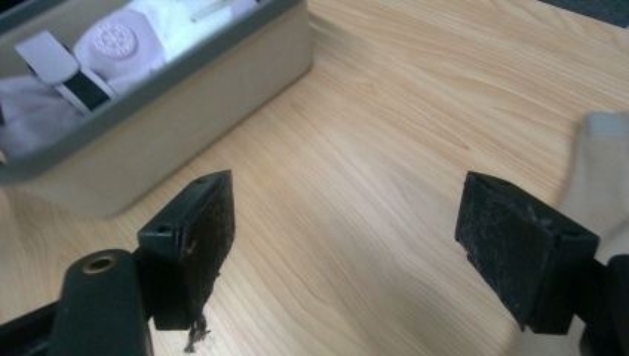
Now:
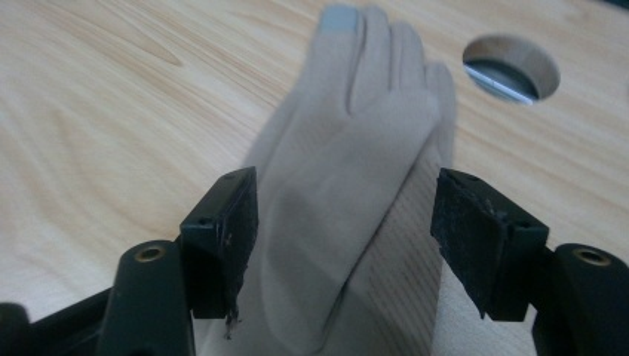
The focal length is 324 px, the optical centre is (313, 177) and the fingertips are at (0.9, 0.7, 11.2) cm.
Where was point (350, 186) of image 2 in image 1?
out of view
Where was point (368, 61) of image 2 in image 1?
out of view
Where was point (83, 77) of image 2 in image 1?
[403, 154]
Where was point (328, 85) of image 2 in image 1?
[612, 181]
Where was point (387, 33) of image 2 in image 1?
out of view
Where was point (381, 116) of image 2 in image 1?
out of view
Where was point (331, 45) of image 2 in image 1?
[608, 150]
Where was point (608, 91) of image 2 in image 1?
out of view
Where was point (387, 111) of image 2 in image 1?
out of view
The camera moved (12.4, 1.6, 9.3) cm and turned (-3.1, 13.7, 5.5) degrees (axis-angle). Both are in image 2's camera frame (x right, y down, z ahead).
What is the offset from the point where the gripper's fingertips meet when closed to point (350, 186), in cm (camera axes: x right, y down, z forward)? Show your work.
Match in image 1: out of view, so can't triangulate
Depth ≈ 11.9 cm
Right of the camera = (x − centre x) × depth ÷ focal length = (350 − 313) × 11.9 ÷ 324 = 1.4 cm
Down from the camera = (y − centre y) × depth ÷ focal length = (186 − 177) × 11.9 ÷ 324 = 0.3 cm
From the fingertips = (right, down, depth) − fingertips = (1.4, 0.3, 11.9) − (0.9, 0.7, 11.2) = (0.5, -0.4, 0.7) cm
Is that point where the fingertips would close? maybe
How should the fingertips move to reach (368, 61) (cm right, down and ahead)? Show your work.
Match in image 1: out of view, so can't triangulate
Depth ≈ 15.3 cm
Right of the camera = (x − centre x) × depth ÷ focal length = (368 − 313) × 15.3 ÷ 324 = 2.6 cm
Down from the camera = (y − centre y) × depth ÷ focal length = (61 − 177) × 15.3 ÷ 324 = -5.5 cm
From the fingertips = (right, down, depth) − fingertips = (2.6, -5.5, 15.3) − (0.9, 0.7, 11.2) = (1.7, -6.2, 4.1) cm
Is that point where the fingertips would close? no
